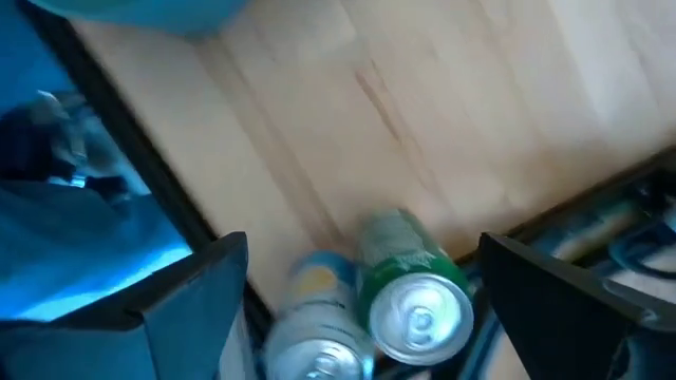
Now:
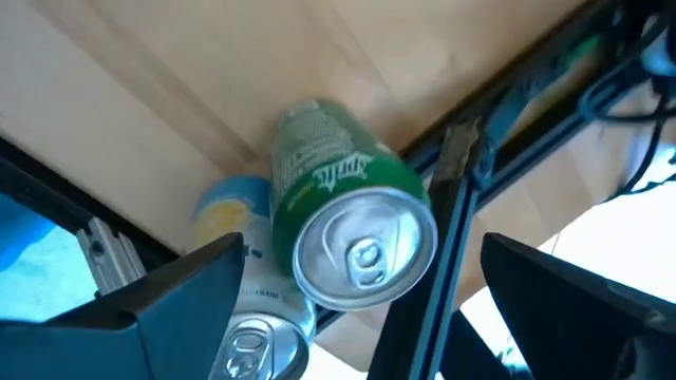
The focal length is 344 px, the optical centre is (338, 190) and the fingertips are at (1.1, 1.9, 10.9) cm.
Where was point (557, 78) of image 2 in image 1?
[592, 227]
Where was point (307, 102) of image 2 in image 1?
[392, 210]
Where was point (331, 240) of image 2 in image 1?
[400, 304]
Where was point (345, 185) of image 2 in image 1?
[416, 269]
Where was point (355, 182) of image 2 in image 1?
[422, 269]
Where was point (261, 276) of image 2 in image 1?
[343, 319]
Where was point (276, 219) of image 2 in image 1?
[364, 283]
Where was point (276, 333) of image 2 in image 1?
[345, 360]
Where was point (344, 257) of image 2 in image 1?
[406, 318]
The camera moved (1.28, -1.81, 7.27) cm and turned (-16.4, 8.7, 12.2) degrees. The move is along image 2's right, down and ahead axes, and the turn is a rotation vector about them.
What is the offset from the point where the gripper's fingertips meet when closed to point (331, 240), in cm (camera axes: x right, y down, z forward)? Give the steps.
In image 1: (400, 304)
Lens distortion: small
With the camera's turn undone = (400, 304) rotated by (16.4, -8.7, -12.2) degrees = (357, 192)
Parallax in y = 192 − 240 = -48 px
Pixels from centre = 192 − 190 = 2 px
Depth = (focal length × move down − pixels from centre × move ahead) / parallax = (344 × (-1.81) − 2 × 7.27) / (-48) = (-622.64 − 14.54) / (-48) = -637.18 / (-48) = 13.3 cm
Right of the camera = (x − centre x) × depth / focal length = (331 − 338) × 13.3 / 344 = -0.3 cm
Down from the camera = (y − centre y) × depth / focal length = (240 − 190) × 13.3 / 344 = 1.9 cm
From the fingertips = (right, down, depth) − fingertips = (-0.3, 1.9, 13.3) − (1.1, 1.9, 10.9) = (-1.4, 0.0, 2.4) cm
If I closed now, would that point be between the fingertips? no
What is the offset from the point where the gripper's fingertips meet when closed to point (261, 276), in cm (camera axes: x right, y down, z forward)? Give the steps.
In image 1: (343, 319)
Lens distortion: small
With the camera's turn undone = (343, 319) rotated by (16.4, -8.7, -12.2) degrees = (307, 218)
Parallax in y = 218 − 276 = -58 px
Pixels from centre = 218 − 190 = 28 px
Depth = (focal length × move down − pixels from centre × move ahead) / parallax = (344 × (-1.81) − 28 × 7.27) / (-58) = (-622.64 − 203.56) / (-58) = -826.2 / (-58) = 14.2 cm
Right of the camera = (x − centre x) × depth / focal length = (261 − 338) × 14.2 / 344 = -3.2 cm
Down from the camera = (y − centre y) × depth / focal length = (276 − 190) × 14.2 / 344 = 3.6 cm
From the fingertips = (right, down, depth) − fingertips = (-3.2, 3.6, 14.2) − (1.1, 1.9, 10.9) = (-4.3, 1.7, 3.3) cm
If I closed now, would that point be between the fingertips? no
